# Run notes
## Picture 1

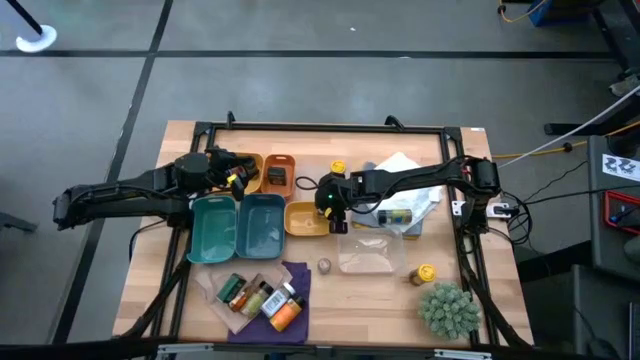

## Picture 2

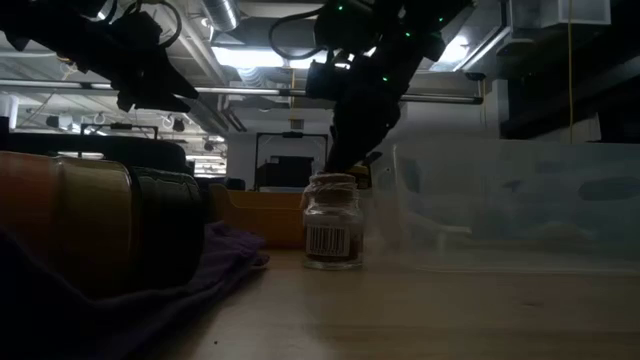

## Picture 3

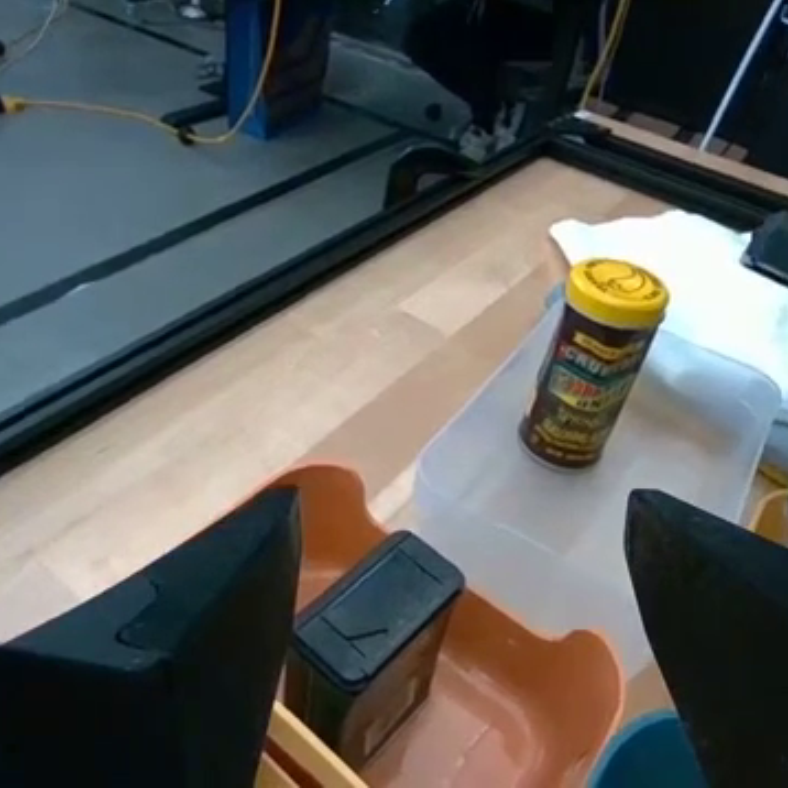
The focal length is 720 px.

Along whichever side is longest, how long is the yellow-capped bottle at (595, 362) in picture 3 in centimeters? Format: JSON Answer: {"estimate_cm": 11.7}
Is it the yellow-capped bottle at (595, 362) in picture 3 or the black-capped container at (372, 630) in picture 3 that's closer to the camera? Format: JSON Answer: {"estimate": "black-capped container"}
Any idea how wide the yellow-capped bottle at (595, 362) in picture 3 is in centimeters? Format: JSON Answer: {"estimate_cm": 4.5}
